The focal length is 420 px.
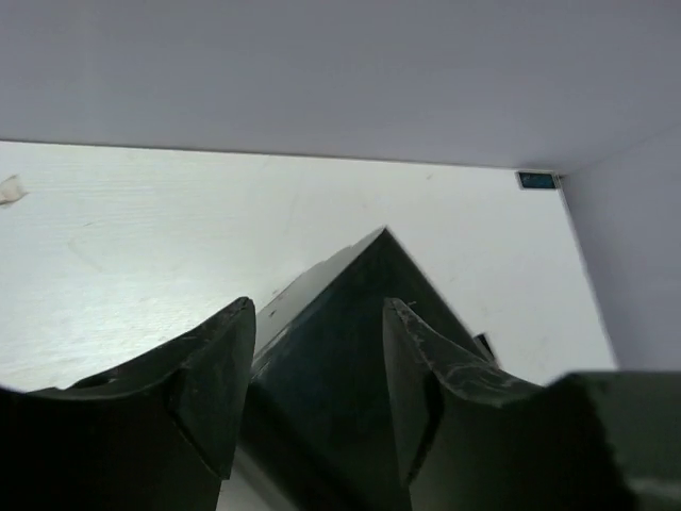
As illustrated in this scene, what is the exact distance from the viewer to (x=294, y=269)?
481 mm

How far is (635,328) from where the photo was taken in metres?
0.730

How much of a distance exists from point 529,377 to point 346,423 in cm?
44.7

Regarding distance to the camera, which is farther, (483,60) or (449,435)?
(483,60)

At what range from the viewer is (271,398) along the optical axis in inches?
9.76

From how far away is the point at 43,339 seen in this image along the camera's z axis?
356 mm

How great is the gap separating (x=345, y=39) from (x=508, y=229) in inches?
17.56

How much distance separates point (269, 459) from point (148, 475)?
0.648 feet

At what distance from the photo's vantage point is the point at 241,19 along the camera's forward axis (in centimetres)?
30.7

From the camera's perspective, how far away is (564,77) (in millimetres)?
465

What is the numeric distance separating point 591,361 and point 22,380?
2.506ft

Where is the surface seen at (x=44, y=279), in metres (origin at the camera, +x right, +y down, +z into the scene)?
(-0.257, 0.018, 0.368)

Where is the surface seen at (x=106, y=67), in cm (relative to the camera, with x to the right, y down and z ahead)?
(-17.9, -15.2, 32.7)

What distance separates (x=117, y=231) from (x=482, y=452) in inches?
16.66

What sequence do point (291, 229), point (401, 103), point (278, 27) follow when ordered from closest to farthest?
point (278, 27), point (401, 103), point (291, 229)

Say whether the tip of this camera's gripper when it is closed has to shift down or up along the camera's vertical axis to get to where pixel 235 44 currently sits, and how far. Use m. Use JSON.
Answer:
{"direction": "up", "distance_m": 0.188}

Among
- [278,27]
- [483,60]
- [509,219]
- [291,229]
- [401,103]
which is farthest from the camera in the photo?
[509,219]

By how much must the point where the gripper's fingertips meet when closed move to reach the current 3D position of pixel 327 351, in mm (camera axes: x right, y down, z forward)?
(2, 43, 122)

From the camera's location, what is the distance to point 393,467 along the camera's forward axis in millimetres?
271

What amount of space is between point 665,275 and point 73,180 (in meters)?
0.861

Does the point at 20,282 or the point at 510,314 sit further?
the point at 510,314

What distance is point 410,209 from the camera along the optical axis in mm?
587

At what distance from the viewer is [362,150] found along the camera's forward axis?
55.2 cm

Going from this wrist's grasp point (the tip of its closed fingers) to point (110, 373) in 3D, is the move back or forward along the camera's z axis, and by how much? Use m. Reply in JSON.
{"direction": "back", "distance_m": 0.069}

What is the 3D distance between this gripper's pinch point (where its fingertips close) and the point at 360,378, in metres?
0.144

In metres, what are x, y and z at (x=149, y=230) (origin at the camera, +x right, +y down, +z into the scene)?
(-0.185, -0.029, 0.420)

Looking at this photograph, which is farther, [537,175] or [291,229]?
[537,175]
